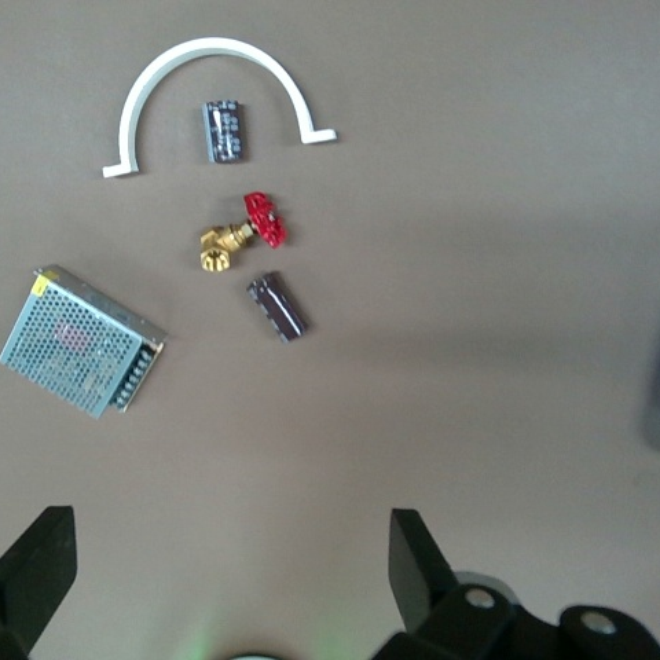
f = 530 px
After the wrist spins the camera 180 degrees about its viewing axis, where does the white curved bracket appear, right or left?
=> Right.
From the camera's perspective, if the gripper moves sideways to knock the white curved bracket aside, is the gripper side farthest from the white curved bracket its left or right?
=> Right.
